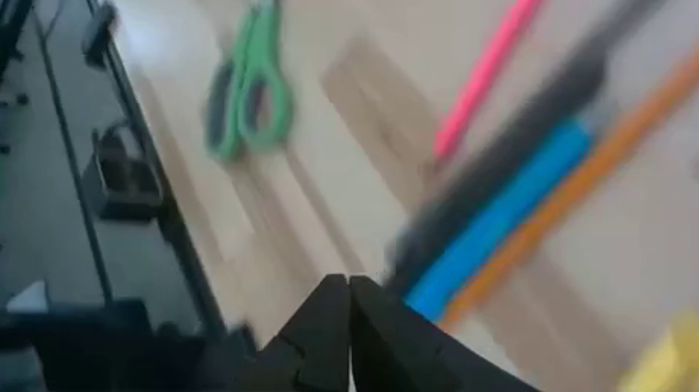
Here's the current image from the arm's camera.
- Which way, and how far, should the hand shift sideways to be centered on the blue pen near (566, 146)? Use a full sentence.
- Taken left-right from the claw, the blue pen is located 8.7 centimeters right.
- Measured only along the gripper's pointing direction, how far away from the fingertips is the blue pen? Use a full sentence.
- The blue pen lies ahead of the gripper tips, along the gripper axis, by 8.2 centimeters.
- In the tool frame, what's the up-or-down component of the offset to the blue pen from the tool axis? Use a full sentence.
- The TCP, moving up or down in the tool frame to center on the blue pen, needs to go 1.4 centimeters up.
